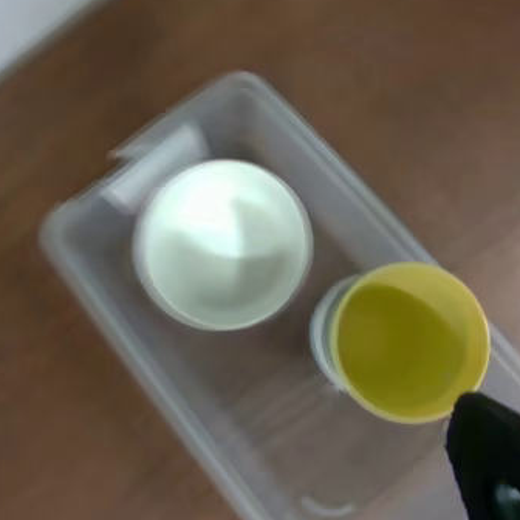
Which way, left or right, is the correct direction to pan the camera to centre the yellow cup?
right
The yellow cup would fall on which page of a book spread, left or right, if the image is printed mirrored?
left
